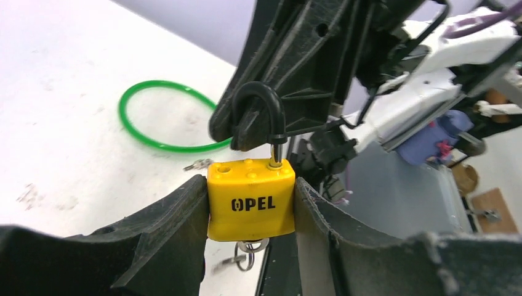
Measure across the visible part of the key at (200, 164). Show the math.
True size ≈ 5.9 cm
Edge pixels: (183, 168), (213, 161)
Size in pixels = sqrt((213 - 183)^2 + (168 - 161)^2) = 31 px
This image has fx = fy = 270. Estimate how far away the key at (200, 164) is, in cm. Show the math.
Depth = focal length * true size / size in pixels = 270 * 5.9 / 31 = 51.4 cm
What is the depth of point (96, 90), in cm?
50.1
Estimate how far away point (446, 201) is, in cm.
80.2
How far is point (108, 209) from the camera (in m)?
0.390
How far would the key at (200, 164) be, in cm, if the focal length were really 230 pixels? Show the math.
Depth = focal length * true size / size in pixels = 230 * 5.9 / 31 = 43.8 cm
